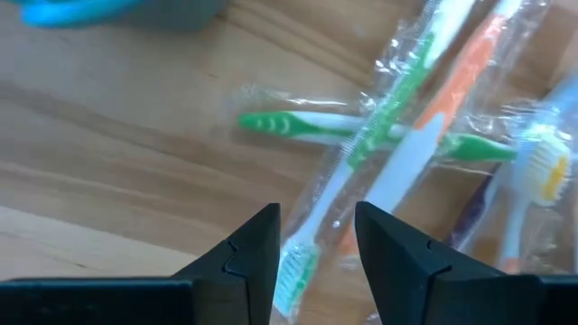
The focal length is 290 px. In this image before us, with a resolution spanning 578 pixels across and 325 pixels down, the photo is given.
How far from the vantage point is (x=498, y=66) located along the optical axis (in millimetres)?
137

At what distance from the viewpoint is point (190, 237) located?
0.14 m

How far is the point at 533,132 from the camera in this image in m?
0.14

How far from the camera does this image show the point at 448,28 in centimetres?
12.8

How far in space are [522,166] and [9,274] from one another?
0.25 m

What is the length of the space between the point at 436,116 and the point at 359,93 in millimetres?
36

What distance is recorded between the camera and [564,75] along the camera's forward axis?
0.474 feet

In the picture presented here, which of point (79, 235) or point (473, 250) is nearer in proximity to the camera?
point (79, 235)

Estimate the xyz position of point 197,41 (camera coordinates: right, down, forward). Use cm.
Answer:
(-4.1, -5.1, 12.2)

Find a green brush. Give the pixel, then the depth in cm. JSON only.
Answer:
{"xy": [361, 135], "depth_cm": 13.6}

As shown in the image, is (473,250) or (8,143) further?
(473,250)

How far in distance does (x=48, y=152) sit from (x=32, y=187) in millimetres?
18

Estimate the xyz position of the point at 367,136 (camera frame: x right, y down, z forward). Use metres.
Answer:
(0.033, -0.011, 0.135)

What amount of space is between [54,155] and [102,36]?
0.184 feet

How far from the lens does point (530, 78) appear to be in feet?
0.46

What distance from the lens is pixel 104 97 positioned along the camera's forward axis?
123mm

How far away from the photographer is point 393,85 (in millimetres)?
134

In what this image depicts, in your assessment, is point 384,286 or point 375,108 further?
point 375,108
